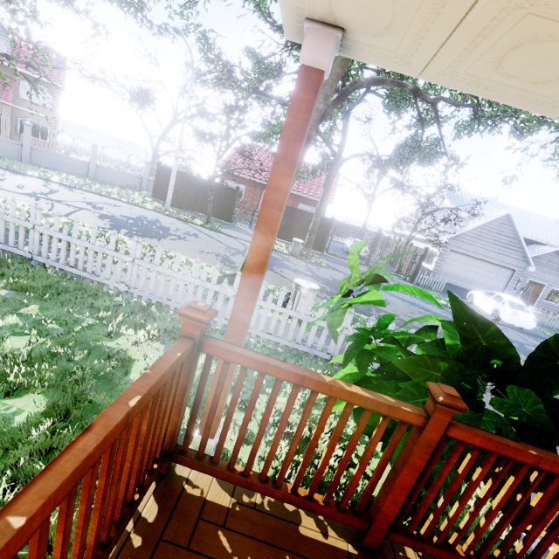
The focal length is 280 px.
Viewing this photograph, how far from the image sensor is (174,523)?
4.76ft

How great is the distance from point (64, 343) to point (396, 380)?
397cm

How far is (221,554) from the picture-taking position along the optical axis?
139cm

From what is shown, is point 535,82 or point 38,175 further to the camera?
point 38,175

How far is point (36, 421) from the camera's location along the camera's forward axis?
238 cm

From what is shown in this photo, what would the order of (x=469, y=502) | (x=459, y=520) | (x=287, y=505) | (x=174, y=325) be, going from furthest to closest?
1. (x=174, y=325)
2. (x=469, y=502)
3. (x=459, y=520)
4. (x=287, y=505)

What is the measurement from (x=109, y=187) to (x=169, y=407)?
22567 mm

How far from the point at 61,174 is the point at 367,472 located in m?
23.5

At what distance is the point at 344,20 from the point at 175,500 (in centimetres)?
293

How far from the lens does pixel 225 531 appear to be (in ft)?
4.88

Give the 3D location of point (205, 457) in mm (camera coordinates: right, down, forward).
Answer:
(-436, 1050, 1651)

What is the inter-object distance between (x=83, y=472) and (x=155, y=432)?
72 cm

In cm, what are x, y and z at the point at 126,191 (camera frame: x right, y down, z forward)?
(-1107, -634, 2019)

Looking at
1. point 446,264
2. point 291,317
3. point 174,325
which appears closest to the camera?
point 174,325

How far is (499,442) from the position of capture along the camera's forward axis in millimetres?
1365

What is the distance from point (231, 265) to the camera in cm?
1030

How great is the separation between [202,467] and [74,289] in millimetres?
4795

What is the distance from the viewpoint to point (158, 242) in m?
10.4

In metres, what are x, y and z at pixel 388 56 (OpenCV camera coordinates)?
(0.72, -1.49, 1.86)

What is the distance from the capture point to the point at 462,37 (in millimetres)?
1502

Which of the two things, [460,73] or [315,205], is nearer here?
[460,73]

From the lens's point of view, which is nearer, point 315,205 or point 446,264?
point 446,264

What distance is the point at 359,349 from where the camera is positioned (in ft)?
9.26
